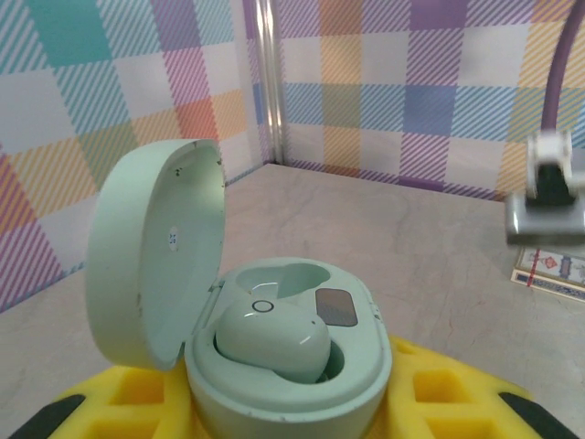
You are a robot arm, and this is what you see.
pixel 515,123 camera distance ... 580mm
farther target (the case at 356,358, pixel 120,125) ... pixel 120,125
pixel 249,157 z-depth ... 812mm
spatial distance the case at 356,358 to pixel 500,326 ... 361mm
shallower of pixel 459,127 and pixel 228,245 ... pixel 228,245
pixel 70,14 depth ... 460mm
